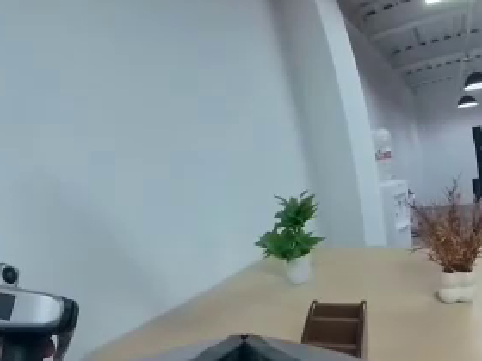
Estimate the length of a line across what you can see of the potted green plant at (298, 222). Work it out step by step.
Physical size ~ 21.7 cm
Edge pixels: (282, 261), (311, 194)
Apparent size = sqrt((311 - 282)**2 + (261 - 194)**2) = 73 px
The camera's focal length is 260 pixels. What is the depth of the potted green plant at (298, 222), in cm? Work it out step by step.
Distance = focal length * physical size / apparent size = 260 * 21.7 / 73 = 77.3 cm
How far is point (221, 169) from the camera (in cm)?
98.2
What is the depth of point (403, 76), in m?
3.725
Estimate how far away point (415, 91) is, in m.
3.729
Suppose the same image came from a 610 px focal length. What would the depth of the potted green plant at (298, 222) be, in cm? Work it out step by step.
Distance = focal length * physical size / apparent size = 610 * 21.7 / 73 = 181.3 cm
